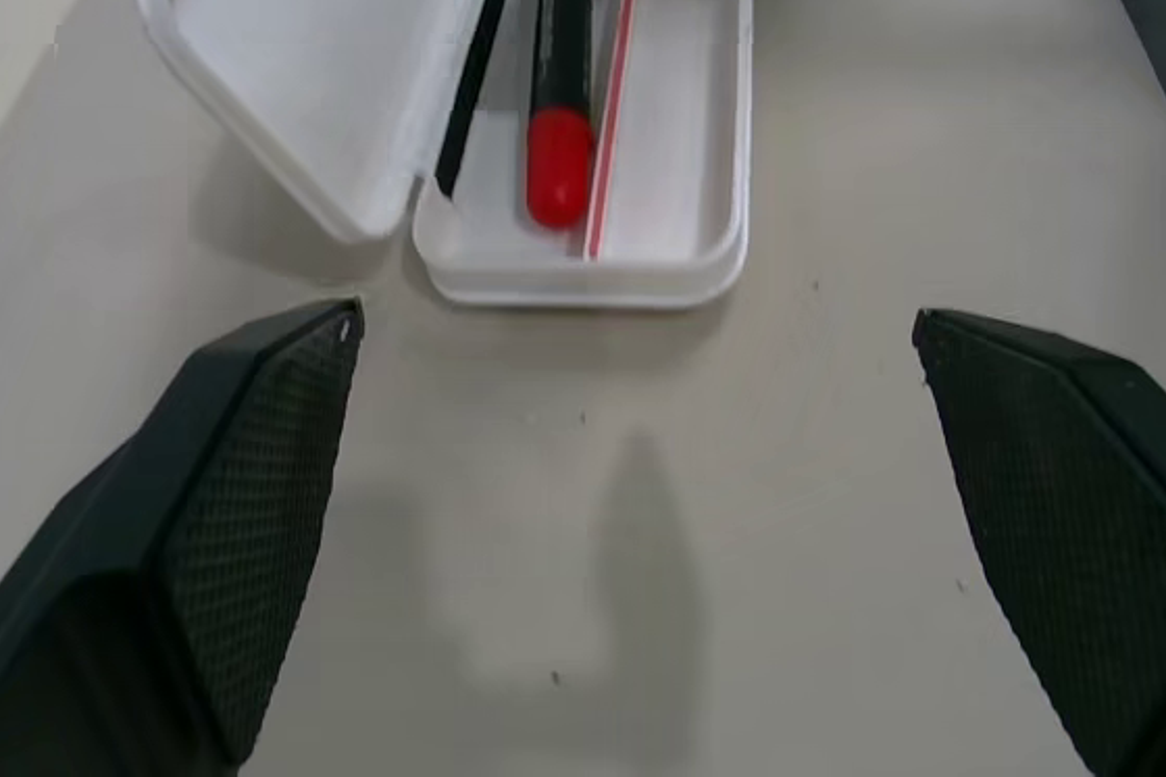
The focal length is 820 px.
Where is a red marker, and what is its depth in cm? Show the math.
Location: (561, 142)
Edge pixels: (534, 77), (590, 80)
Apparent size = sqrt((590 - 534)**2 + (80 - 77)**2) = 56 px
Actual size ~ 1.6 cm
Depth = focal length * actual size / apparent size = 820 * 1.6 / 56 = 23.4 cm
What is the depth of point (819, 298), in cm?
19.5
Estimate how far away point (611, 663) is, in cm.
16.0
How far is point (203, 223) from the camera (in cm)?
25.3
